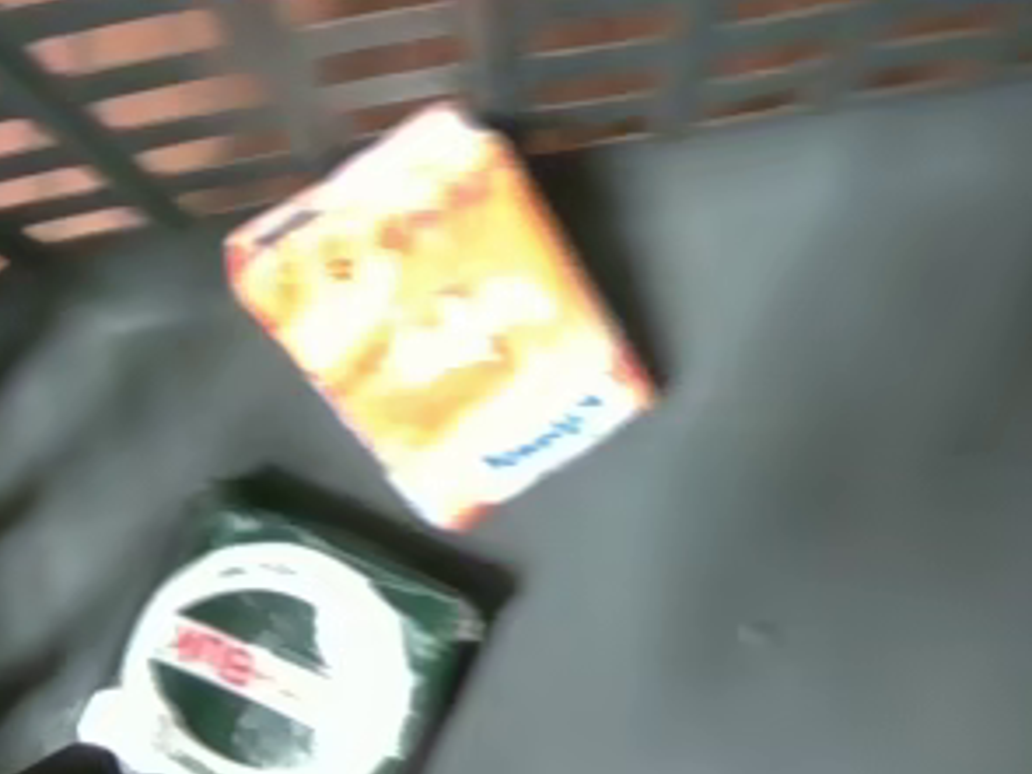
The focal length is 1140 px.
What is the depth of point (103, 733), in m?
0.228
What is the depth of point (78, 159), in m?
0.205
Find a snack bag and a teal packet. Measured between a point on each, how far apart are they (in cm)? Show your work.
Snack bag: at (404, 271), depth ≈ 21.3 cm
Teal packet: at (295, 649), depth ≈ 23.3 cm
Gap across the image ≈ 8.0 cm
Depth gap = 23.3 - 21.3 = 2.0 cm
Total distance = sqrt(gap across the image^2 + depth gap^2) = sqrt(8.0^2 + 2.0^2) = 8.2 cm
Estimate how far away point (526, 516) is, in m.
0.263
